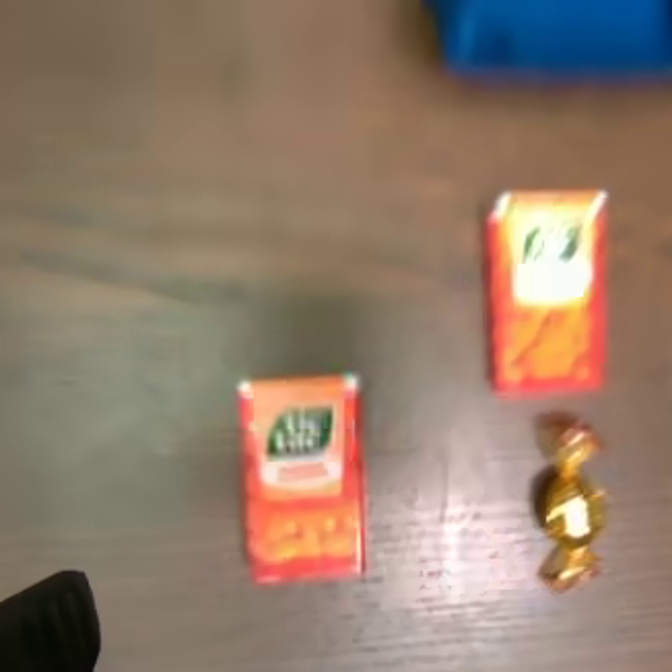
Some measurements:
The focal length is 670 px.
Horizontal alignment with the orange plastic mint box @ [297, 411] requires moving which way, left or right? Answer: Left
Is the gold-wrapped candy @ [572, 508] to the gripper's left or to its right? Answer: Right
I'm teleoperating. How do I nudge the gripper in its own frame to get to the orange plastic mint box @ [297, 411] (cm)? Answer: 4 cm to the left; 3 cm down; 11 cm forward
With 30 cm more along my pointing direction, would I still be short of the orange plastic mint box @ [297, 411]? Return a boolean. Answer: False
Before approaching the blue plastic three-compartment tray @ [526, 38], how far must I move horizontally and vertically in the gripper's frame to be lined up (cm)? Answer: 3 cm to the right; 8 cm up
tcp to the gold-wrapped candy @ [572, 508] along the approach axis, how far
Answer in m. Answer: 0.12 m
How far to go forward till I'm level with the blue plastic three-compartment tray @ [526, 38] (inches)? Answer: 7 in
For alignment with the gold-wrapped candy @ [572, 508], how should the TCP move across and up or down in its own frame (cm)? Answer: 5 cm to the right; 7 cm down
